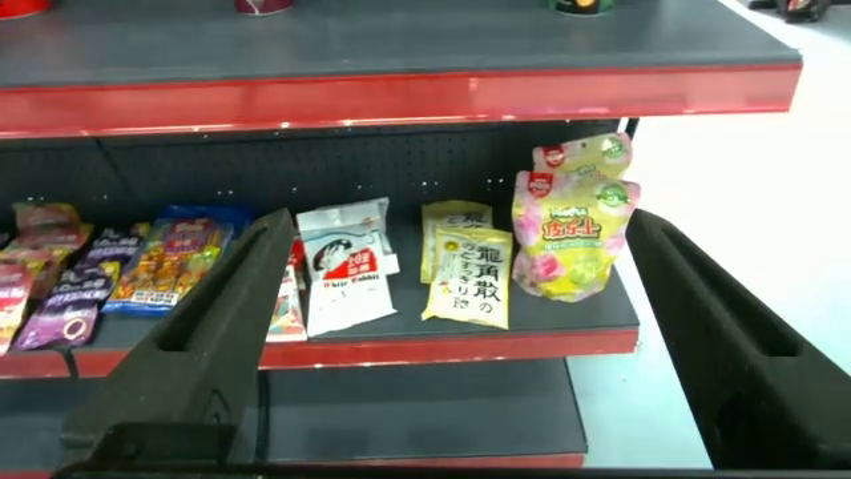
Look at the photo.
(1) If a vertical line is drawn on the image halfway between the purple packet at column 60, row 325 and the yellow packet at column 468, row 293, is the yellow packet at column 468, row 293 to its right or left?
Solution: right
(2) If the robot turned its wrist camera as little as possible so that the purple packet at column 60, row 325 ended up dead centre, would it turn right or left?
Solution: left
